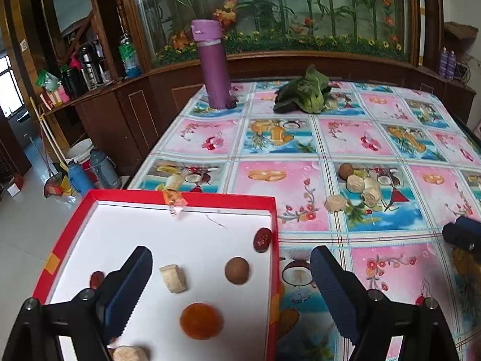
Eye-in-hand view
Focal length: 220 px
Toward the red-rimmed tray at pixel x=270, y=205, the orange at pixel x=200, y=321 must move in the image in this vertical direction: up.
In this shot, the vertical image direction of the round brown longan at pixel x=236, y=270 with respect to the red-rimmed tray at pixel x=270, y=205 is down.
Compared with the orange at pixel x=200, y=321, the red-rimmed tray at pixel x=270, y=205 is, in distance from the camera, farther.
